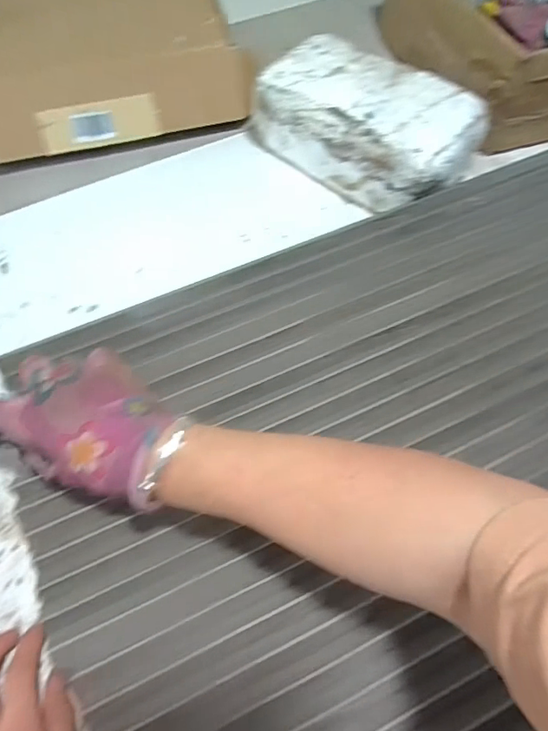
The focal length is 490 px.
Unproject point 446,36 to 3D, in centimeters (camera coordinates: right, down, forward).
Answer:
(21.8, -41.7, 62.6)

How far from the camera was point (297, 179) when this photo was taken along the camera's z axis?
608 mm

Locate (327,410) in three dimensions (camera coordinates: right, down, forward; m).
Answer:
(0.043, 0.036, 0.395)

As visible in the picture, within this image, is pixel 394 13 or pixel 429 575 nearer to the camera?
pixel 429 575

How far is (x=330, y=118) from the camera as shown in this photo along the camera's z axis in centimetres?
52.6

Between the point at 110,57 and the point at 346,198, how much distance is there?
1.100 ft

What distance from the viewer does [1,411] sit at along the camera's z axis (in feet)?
1.139

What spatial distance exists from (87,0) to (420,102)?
40.4 centimetres

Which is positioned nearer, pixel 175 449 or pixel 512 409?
pixel 175 449

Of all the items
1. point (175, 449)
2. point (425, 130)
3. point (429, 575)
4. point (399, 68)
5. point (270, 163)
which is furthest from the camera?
point (270, 163)

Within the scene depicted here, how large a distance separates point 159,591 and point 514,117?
2.058 ft

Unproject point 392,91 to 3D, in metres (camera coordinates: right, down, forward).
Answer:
(0.125, -0.288, 0.521)

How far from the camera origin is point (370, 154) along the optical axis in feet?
1.713

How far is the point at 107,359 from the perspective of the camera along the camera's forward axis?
36.3 cm

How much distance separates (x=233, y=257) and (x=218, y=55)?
0.270 m

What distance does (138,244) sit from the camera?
0.572 m

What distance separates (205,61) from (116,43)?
108 mm

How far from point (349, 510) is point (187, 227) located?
0.425 meters

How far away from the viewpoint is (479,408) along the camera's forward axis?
0.396 m

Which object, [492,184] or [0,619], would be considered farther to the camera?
[492,184]

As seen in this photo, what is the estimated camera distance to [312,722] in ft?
0.986

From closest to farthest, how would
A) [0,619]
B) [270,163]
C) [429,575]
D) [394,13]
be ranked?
[429,575], [0,619], [270,163], [394,13]

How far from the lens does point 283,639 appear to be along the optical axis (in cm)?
32.1
